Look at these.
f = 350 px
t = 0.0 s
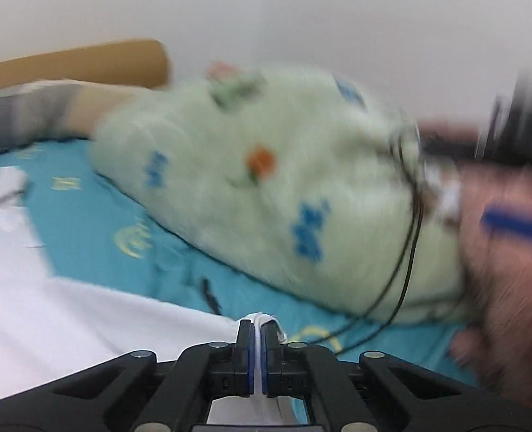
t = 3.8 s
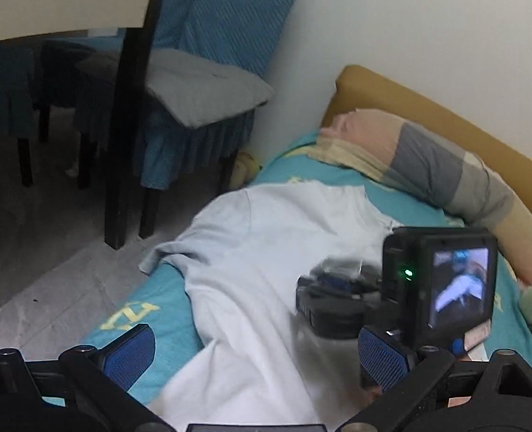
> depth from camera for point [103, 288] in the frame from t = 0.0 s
28.7 cm
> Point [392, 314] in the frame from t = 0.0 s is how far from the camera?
32.8 cm
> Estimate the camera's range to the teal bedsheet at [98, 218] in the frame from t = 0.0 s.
41.5 cm
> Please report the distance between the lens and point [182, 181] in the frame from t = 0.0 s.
42.4 cm
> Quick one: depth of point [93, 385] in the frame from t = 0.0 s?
7.3 cm
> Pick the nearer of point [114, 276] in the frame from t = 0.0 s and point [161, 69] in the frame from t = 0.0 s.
point [114, 276] in the frame from t = 0.0 s
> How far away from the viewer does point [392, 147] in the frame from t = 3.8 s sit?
67.4 cm
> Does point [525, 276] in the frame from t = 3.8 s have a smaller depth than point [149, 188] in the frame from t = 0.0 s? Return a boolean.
false
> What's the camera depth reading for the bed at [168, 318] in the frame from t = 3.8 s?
29.6 cm
